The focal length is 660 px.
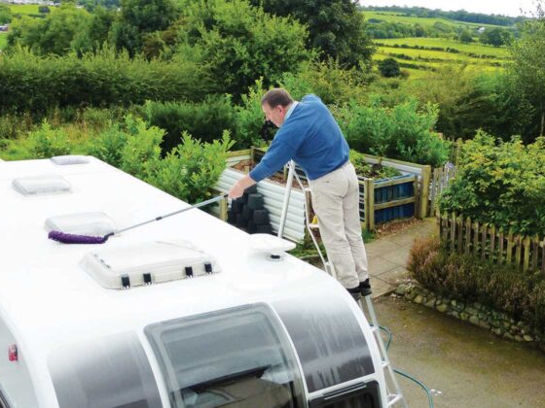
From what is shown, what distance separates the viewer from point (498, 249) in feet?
26.1

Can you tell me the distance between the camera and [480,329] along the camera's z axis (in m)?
7.86

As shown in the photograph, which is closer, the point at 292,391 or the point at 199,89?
the point at 292,391

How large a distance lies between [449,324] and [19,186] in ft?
17.3

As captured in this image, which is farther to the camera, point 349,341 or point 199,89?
point 199,89

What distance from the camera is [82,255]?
382 centimetres

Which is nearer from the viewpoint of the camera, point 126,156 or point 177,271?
point 177,271

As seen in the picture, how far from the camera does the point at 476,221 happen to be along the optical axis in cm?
827

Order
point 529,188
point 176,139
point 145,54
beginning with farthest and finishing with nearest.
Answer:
point 145,54, point 176,139, point 529,188

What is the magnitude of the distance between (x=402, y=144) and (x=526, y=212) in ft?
16.0

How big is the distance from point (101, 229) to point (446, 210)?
18.3 feet

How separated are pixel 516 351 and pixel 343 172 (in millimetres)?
3289

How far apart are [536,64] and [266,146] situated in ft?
34.0

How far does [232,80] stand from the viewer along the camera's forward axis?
2083 cm

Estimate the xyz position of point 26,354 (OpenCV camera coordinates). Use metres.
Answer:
(-1.05, 0.64, 2.80)

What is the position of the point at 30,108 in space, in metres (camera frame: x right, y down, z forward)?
(-7.16, -2.84, 19.36)

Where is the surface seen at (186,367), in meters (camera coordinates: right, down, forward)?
(-0.39, 0.73, 2.94)

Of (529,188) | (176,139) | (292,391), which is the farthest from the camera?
(176,139)

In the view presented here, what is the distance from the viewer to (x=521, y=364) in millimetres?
7005

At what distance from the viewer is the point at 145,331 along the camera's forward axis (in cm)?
297

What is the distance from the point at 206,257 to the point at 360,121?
10.2 m

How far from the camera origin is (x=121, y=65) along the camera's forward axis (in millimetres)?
21098

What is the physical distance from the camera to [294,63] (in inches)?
815
